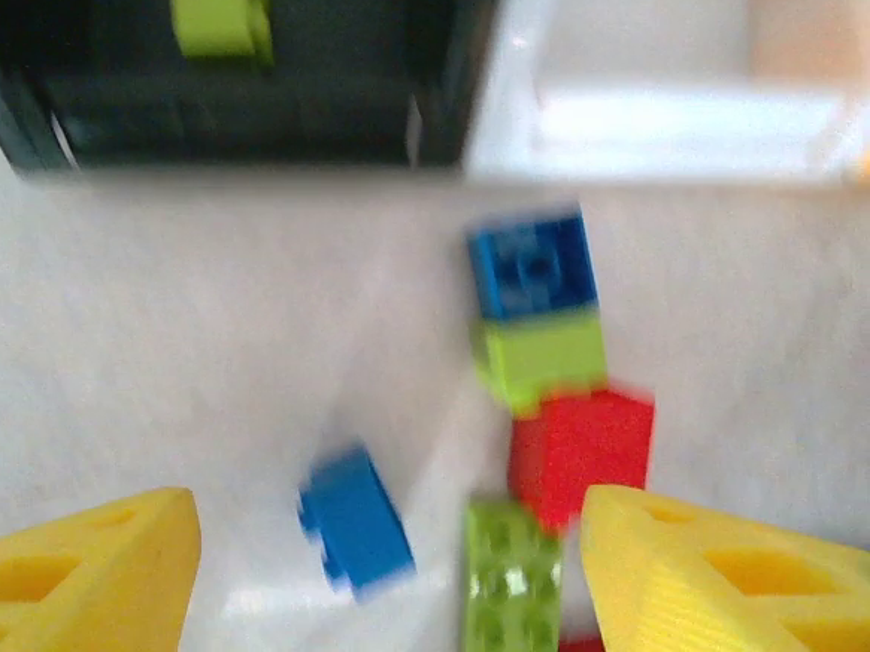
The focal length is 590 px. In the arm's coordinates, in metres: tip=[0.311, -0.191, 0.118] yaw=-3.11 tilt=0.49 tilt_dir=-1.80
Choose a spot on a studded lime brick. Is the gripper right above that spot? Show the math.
Studded lime brick: pixel (512, 570)
Going straight down, the gripper lands at: (344, 409)
Error right in the picture ≈ 0.053 m
Error up in the picture ≈ -0.052 m
Picture right, in the arm's axes = (cos(yaw), sin(yaw)) = (cos(-3.11), sin(-3.11)) = (-1.000, -0.032)
Picture up, in the arm's axes = (-sin(yaw), cos(yaw)) = (0.032, -1.000)
Move = error right · picture right + error up · picture up = 0.053 · (-1.000, -0.032) + (-0.052) · (0.032, -1.000) = (-0.055, 0.050) m
New position = tip + move = (0.311, -0.191) + (-0.055, 0.050) = (0.256, -0.141) m
Distance to move = √((-0.055)² + 0.050²) = 0.074 m
Lined up (within 0.02 m)? 0.074 ≥ 0.02, so no
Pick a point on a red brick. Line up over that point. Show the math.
Red brick: pixel (582, 451)
Going straight down, the gripper lands at: (344, 409)
Error right in the picture ≈ 0.067 m
Error up in the picture ≈ -0.009 m
Picture right, in the arm's axes = (cos(yaw), sin(yaw)) = (cos(-3.11), sin(-3.11)) = (-1.000, -0.032)
Picture up, in the arm's axes = (-sin(yaw), cos(yaw)) = (0.032, -1.000)
Move = error right · picture right + error up · picture up = 0.067 · (-1.000, -0.032) + (-0.009) · (0.032, -1.000) = (-0.067, 0.007) m
New position = tip + move = (0.311, -0.191) + (-0.067, 0.007) = (0.244, -0.184) m
Distance to move = √((-0.067)² + 0.007²) = 0.067 m
Lined up before the move (within 0.02 m)? 0.067 ≥ 0.02, so no
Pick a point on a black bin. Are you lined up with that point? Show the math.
Black bin: pixel (243, 123)
Going straight down, the gripper lands at: (344, 409)
Error right in the picture ≈ -0.028 m
Error up in the picture ≈ 0.081 m
Picture right, in the arm's axes = (cos(yaw), sin(yaw)) = (cos(-3.11), sin(-3.11)) = (-1.000, -0.032)
Picture up, in the arm's axes = (-sin(yaw), cos(yaw)) = (0.032, -1.000)
Move = error right · picture right + error up · picture up = -0.028 · (-1.000, -0.032) + 0.081 · (0.032, -1.000) = (0.031, -0.080) m
New position = tip + move = (0.311, -0.191) + (0.031, -0.080) = (0.342, -0.271) m
Distance to move = √(0.031² + (-0.080)²) = 0.086 m
Lined up (within 0.02 m)? 0.086 ≥ 0.02, so no
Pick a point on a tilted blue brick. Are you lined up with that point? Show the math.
Tilted blue brick: pixel (352, 521)
Going straight down, the gripper lands at: (344, 409)
Error right in the picture ≈ 0.000 m
Error up in the picture ≈ -0.026 m
Picture right, in the arm's axes = (cos(yaw), sin(yaw)) = (cos(-3.11), sin(-3.11)) = (-1.000, -0.032)
Picture up, in the arm's axes = (-sin(yaw), cos(yaw)) = (0.032, -1.000)
Move = error right · picture right + error up · picture up = 0.000 · (-1.000, -0.032) + (-0.026) · (0.032, -1.000) = (-0.001, 0.026) m
New position = tip + move = (0.311, -0.191) + (-0.001, 0.026) = (0.310, -0.165) m
Distance to move = √((-0.001)² + 0.026²) = 0.026 m
Lined up (within 0.02 m)? 0.026 ≥ 0.02, so no
